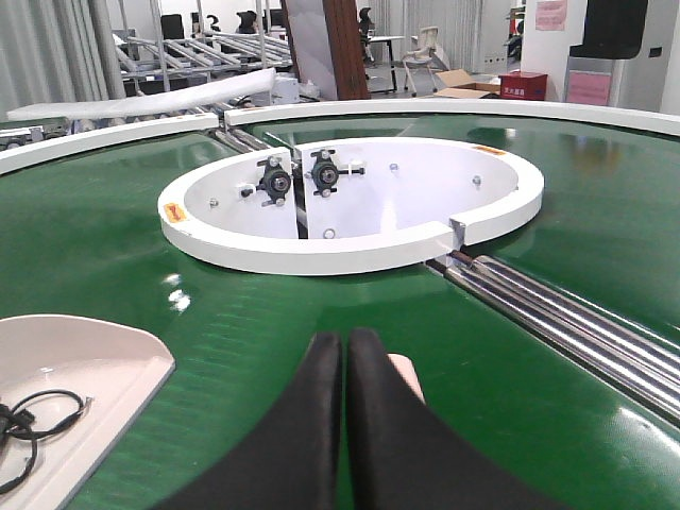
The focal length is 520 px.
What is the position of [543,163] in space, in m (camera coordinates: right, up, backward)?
(0.419, 0.151, -1.092)

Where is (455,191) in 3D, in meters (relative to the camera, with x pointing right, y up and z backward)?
(0.238, 0.092, -1.091)

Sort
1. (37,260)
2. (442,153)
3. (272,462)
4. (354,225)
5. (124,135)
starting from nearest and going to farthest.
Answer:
(272,462) → (37,260) → (442,153) → (354,225) → (124,135)

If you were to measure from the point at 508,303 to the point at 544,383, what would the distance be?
13.6cm

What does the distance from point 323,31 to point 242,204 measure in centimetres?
123.7

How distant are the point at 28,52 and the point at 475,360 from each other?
2.451 metres

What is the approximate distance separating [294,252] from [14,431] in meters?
0.332

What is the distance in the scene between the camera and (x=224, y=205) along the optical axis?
1.017 metres

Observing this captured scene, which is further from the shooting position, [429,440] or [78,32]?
[78,32]

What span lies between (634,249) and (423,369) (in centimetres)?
39.0

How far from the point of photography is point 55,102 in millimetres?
2351

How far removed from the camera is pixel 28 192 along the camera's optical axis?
1050 millimetres

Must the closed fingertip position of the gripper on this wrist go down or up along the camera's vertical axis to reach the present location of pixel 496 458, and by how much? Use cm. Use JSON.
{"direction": "down", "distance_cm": 13.3}

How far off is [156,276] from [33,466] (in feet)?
1.022

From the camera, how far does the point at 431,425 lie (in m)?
0.080

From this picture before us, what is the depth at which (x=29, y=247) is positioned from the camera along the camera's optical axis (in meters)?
0.794

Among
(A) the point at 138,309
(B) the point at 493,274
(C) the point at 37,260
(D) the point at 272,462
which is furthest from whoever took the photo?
(C) the point at 37,260

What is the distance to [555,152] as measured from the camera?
1.161 metres

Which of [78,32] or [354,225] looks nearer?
[354,225]

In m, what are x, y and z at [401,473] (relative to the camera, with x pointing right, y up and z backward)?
(0.007, -0.029, -0.065)

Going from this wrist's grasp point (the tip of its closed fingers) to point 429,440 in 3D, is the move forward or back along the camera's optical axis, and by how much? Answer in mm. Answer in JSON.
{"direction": "back", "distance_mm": 46}

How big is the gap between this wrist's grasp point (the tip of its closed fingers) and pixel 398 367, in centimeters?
28.6

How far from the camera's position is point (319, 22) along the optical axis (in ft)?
6.722

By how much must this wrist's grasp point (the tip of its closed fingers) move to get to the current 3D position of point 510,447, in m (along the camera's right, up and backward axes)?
(0.127, -0.129, -0.275)

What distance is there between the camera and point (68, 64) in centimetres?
234.2

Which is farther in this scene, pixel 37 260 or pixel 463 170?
pixel 463 170

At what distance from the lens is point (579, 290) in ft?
1.988
